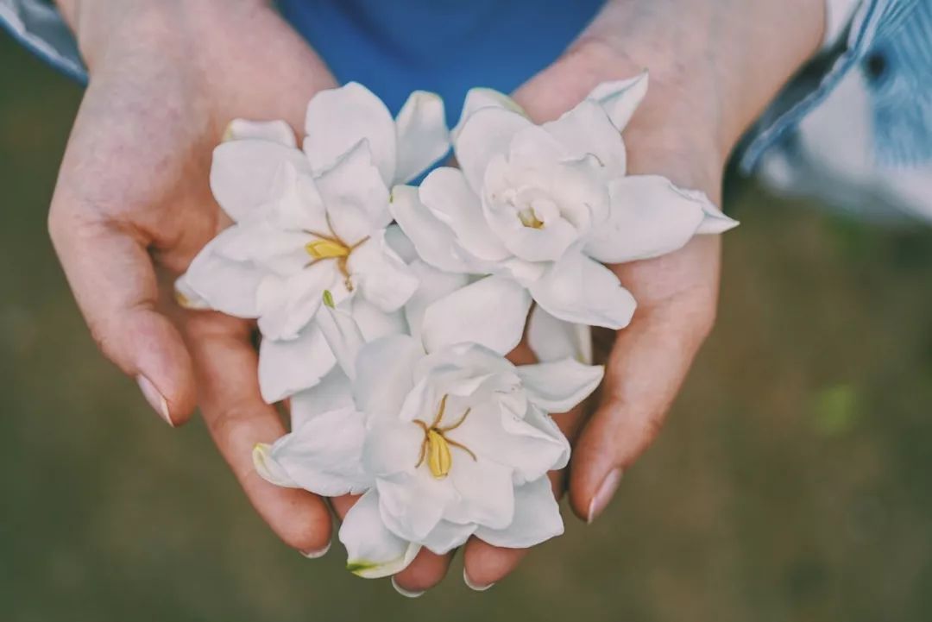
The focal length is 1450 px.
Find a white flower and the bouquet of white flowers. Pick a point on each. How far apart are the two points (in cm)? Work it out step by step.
White flower: at (551, 206), depth ≈ 37.7 cm
Bouquet of white flowers: at (432, 302), depth ≈ 38.4 cm
Gap across the image ≈ 4.0 cm
Depth gap = 38.4 − 37.7 = 0.7 cm
Distance = √(gap across the image² + depth gap²) = √(4.0² + 0.7²) = 4.1 cm
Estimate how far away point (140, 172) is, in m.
0.405
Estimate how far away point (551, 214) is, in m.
0.376
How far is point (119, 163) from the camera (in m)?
0.403
